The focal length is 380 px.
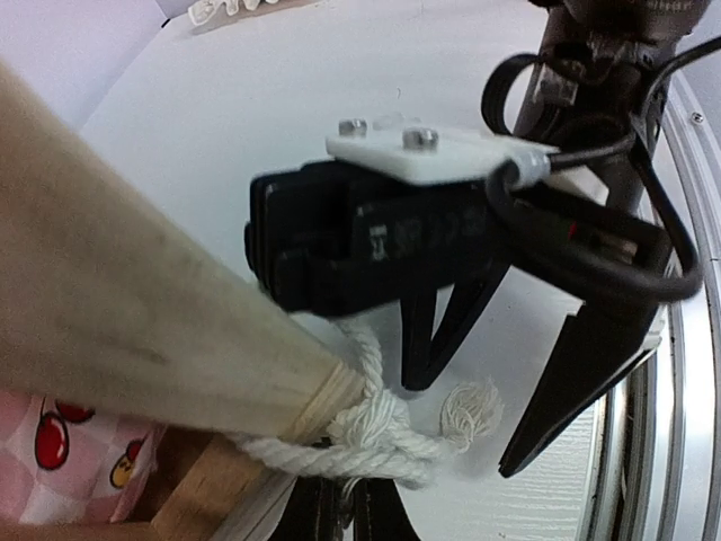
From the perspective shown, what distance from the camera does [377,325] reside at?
21.6cm

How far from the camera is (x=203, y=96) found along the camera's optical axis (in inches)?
16.23

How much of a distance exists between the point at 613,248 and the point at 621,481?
5.41 inches

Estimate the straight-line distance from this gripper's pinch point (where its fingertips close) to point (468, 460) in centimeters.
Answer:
10.9

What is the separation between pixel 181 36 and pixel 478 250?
0.711m

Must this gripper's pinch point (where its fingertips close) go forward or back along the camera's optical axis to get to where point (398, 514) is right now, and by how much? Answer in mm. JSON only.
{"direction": "back", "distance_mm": 31}

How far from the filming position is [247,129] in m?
0.348

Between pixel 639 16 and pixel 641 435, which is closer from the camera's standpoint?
pixel 639 16

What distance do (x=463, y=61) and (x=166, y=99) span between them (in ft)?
1.244

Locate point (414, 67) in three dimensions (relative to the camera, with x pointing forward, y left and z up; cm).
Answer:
(32.2, -6.0, 18.3)

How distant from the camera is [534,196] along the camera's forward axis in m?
0.109

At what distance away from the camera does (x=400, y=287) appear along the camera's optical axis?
7.3cm

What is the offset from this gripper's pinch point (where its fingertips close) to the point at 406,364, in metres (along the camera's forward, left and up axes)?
(0.073, -0.025, 0.008)

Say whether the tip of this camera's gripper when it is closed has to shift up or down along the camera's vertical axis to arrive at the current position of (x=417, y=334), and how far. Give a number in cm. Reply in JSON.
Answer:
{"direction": "up", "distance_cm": 2.3}

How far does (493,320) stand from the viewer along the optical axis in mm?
200

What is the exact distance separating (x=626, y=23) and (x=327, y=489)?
14.8 cm

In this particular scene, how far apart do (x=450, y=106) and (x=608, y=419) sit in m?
0.249

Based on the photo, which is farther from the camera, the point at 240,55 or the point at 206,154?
the point at 240,55

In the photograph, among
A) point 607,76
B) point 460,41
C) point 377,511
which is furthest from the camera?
point 460,41

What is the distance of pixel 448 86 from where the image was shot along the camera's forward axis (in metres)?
0.297

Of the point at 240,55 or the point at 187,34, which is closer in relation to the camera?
the point at 240,55

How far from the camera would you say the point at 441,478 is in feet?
0.559

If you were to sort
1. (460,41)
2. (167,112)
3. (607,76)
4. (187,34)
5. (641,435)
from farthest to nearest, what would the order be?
(187,34) > (167,112) > (460,41) > (641,435) > (607,76)

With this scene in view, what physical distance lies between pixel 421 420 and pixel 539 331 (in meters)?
0.079

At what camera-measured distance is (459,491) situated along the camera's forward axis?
0.539ft

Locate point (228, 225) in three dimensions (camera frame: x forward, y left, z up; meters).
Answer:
(0.292, 0.096, 0.030)

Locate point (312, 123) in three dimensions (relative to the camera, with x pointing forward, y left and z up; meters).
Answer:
(0.321, 0.033, 0.123)
